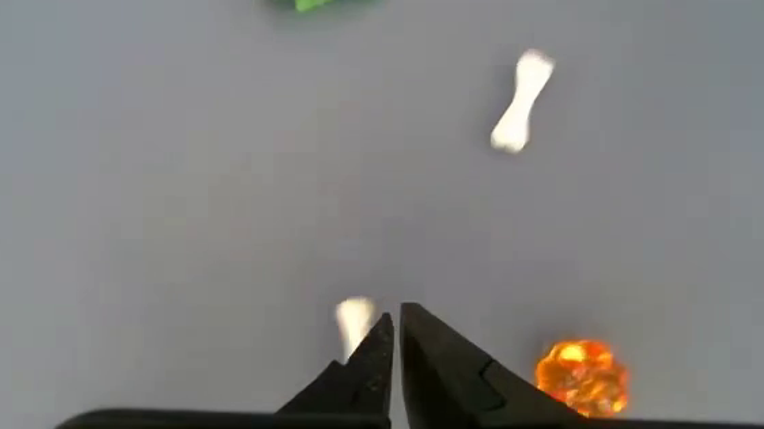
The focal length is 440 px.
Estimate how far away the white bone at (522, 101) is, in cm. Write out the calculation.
Physical span: about 2.7 cm
Opposite edges: (504, 150), (540, 53)
Apparent span = sqrt((540 - 504)^2 + (150 - 53)^2) = 103 px
Distance from the camera = focal length * physical span / apparent span = 440 * 2.7 / 103 = 11.5 cm
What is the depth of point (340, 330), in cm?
12.1
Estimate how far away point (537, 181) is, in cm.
11.9
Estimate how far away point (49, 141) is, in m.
0.119
